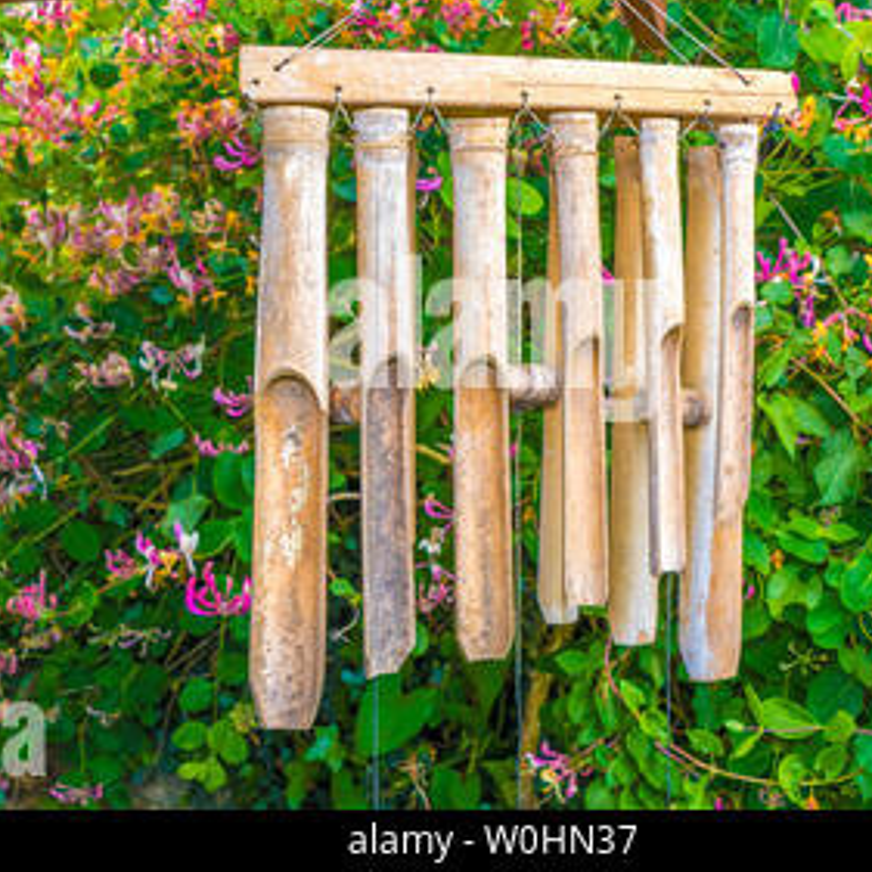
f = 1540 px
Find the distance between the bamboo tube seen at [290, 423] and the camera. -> 68.6 centimetres
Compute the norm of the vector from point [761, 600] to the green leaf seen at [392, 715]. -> 26.9 centimetres
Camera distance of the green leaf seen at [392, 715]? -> 104.8 centimetres
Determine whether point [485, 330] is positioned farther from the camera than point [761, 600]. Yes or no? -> No
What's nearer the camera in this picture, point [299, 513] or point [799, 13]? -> Point [299, 513]
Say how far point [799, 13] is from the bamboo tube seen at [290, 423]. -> 45.6 centimetres
